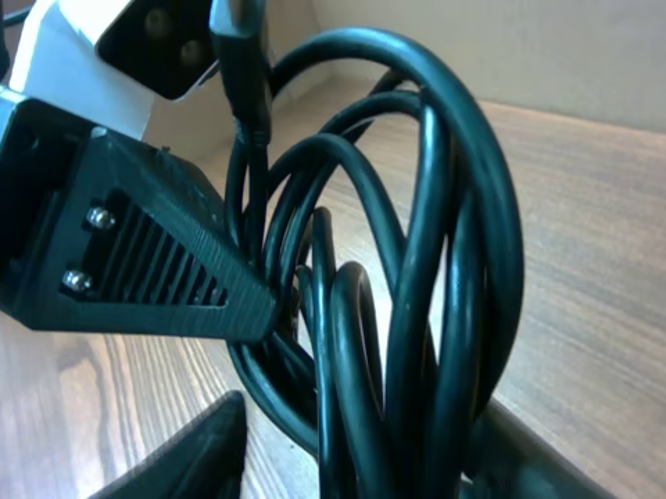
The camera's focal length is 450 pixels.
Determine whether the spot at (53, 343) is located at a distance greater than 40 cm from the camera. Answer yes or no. yes
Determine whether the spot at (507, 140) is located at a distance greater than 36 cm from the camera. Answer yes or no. yes
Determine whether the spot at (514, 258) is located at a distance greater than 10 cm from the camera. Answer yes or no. no
